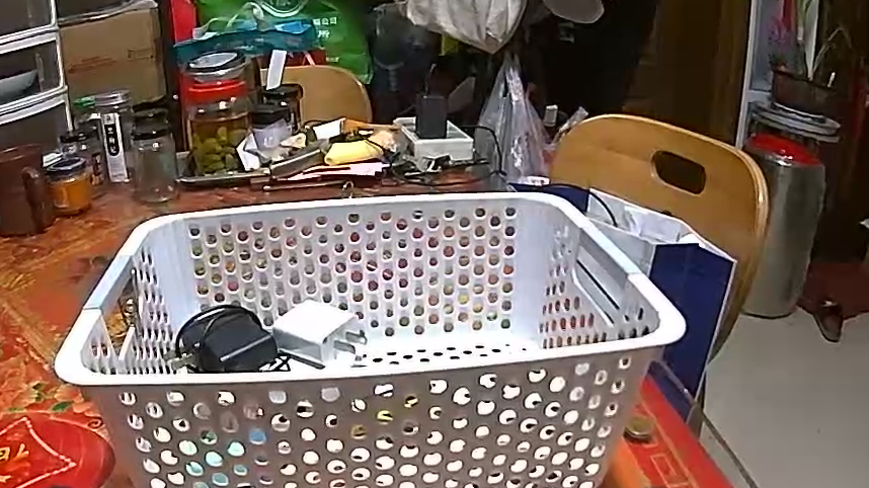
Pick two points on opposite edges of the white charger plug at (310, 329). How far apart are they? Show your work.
True span ≈ 5.5 cm
Edge pixels: (278, 315), (351, 347)
Span in the image = √((351 − 278)² + (347 − 315)²) = 80 px
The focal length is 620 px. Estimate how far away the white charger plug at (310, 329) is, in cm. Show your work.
Depth = focal length × true span ÷ span in the image = 620 × 5.5 ÷ 80 = 42.6 cm
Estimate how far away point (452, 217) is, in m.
0.450
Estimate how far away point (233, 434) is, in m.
0.279
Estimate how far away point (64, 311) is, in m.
0.584
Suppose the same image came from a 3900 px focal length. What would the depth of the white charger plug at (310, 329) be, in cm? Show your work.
Depth = focal length × true span ÷ span in the image = 3900 × 5.5 ÷ 80 = 268.1 cm
